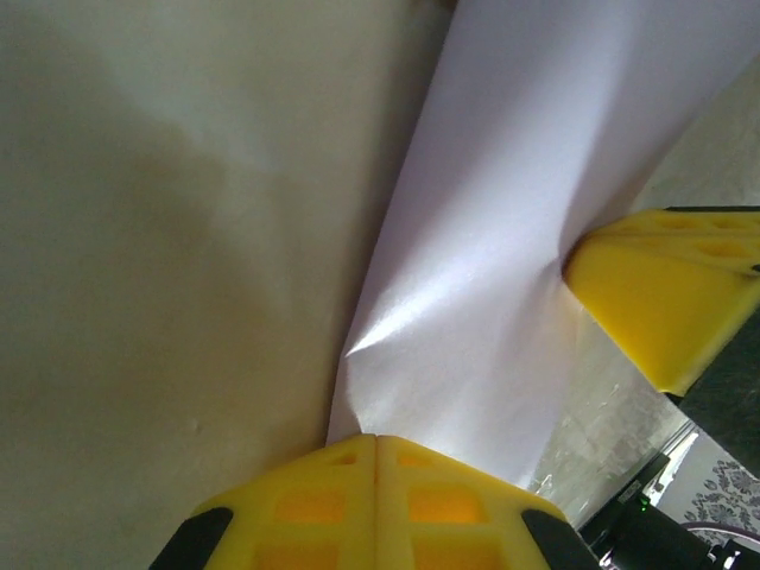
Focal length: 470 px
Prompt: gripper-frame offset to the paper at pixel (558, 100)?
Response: Right 34 mm / up 65 mm / forward 26 mm.

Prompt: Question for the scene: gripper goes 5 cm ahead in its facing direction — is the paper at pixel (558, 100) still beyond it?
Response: No.

